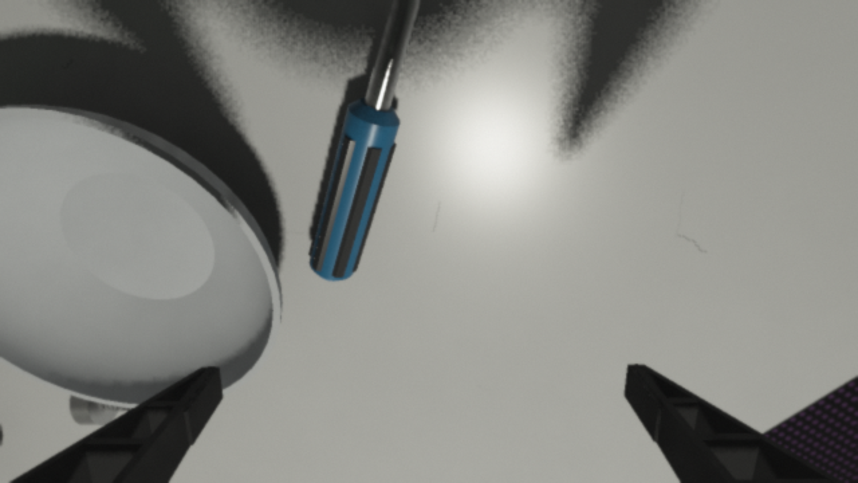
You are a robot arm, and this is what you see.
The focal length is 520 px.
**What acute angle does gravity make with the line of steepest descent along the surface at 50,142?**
Around 56 deg.

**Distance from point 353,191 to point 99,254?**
Around 0.106 m.

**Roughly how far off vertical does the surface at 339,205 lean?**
Around 83 deg.

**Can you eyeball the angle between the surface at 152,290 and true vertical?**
Around 90 deg.

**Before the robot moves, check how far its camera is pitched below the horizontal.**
Around 57 deg.

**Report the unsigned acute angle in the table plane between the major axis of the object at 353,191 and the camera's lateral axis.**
Around 72 deg.

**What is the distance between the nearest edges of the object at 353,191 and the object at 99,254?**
Around 0.011 m.

